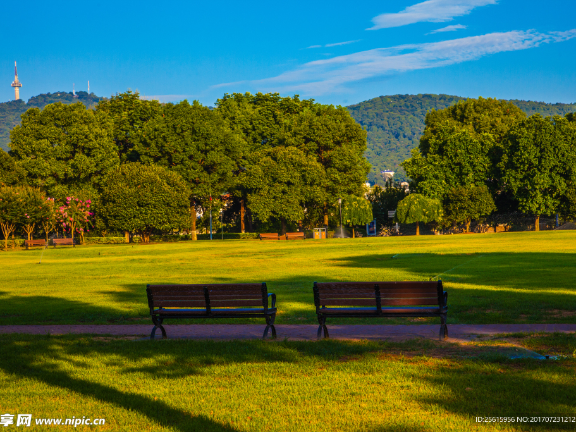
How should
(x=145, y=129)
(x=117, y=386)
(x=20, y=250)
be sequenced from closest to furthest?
(x=117, y=386)
(x=20, y=250)
(x=145, y=129)

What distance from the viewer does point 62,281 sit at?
2057 cm

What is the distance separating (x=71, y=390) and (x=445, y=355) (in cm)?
484

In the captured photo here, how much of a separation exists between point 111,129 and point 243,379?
61.3m

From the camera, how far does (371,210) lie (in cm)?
6340

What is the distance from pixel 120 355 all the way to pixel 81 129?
56.8 m

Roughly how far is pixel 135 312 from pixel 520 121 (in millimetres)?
67250

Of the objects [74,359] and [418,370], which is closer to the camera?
[418,370]

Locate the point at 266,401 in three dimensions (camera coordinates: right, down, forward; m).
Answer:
(-0.23, 1.95, 5.66)

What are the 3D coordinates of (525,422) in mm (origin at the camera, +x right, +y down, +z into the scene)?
(2149, 1874, 4850)

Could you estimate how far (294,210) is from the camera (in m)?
59.7

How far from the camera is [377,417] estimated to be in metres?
5.11

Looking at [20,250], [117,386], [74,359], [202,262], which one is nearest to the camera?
[117,386]

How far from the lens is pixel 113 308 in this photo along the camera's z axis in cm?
1326

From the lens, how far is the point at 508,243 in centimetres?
3646

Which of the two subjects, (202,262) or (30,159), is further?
(30,159)

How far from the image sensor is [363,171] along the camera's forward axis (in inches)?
2626

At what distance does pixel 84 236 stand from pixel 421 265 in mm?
49407

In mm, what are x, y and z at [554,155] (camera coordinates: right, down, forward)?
(30451, -6927, 61030)

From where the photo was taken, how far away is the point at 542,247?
101 ft

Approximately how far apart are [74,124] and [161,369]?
192 ft

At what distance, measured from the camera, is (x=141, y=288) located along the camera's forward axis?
17.5m

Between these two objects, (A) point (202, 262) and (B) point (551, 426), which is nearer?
(B) point (551, 426)
